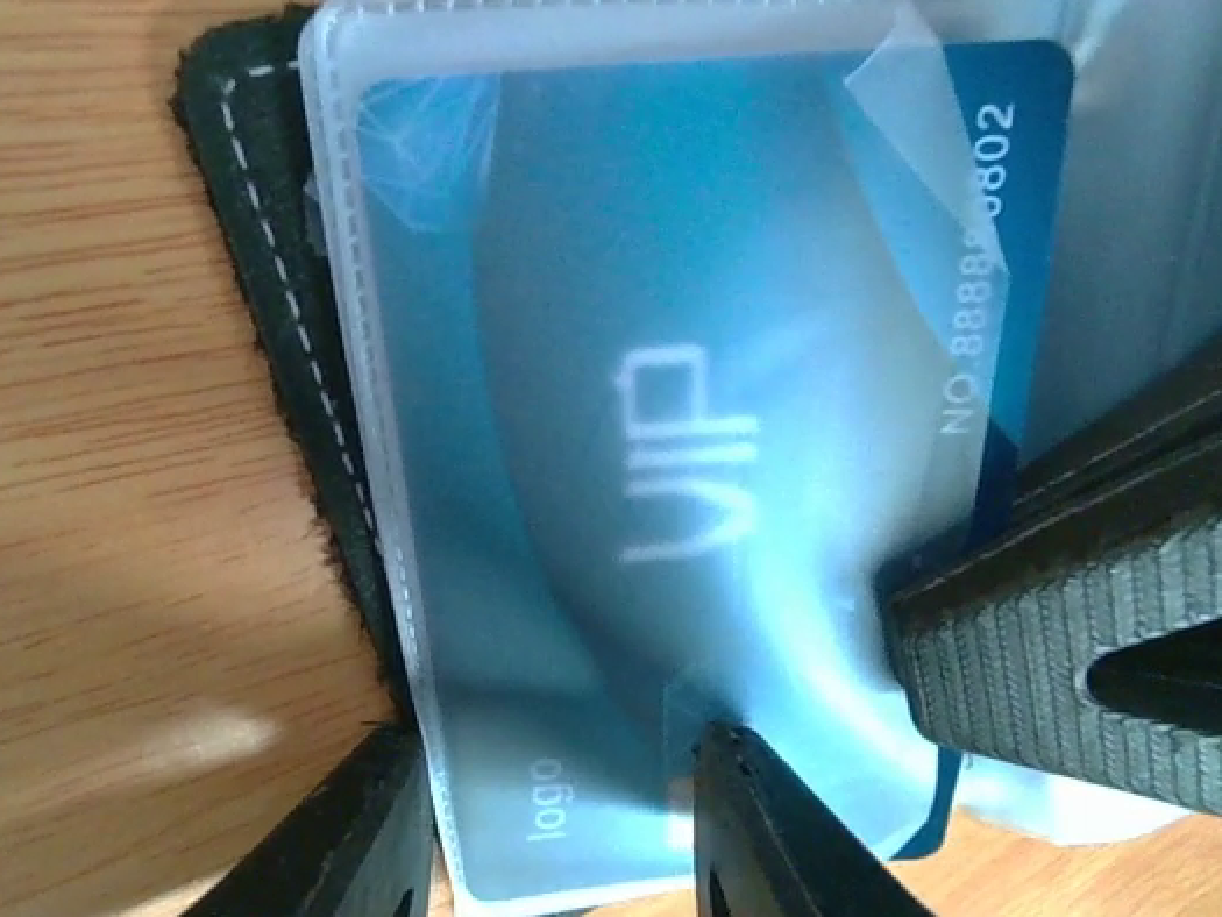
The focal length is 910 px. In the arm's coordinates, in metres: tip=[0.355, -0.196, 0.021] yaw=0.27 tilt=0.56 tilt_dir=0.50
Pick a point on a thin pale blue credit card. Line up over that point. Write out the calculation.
Thin pale blue credit card: at (708, 343)
Where the gripper would land: (564, 776)
Gap right in the picture ≈ 0.009 m
Gap up in the picture ≈ 0.046 m
Picture right, in the arm's axes = (cos(yaw), sin(yaw)) = (cos(0.27), sin(0.27)) = (0.964, 0.267)
Picture up, in the arm's axes = (-sin(yaw), cos(yaw)) = (-0.267, 0.964)
Move = gap right · picture right + gap up · picture up = 0.009 · (0.964, 0.267) + 0.046 · (-0.267, 0.964) = (-0.004, 0.047) m
New position = tip + move = (0.355, -0.196) + (-0.004, 0.047) = (0.351, -0.149) m
Length of the move = √((-0.004)² + 0.047²) = 0.047 m
Lined up before the move (within 0.02 m)? 0.047 ≥ 0.02, so no
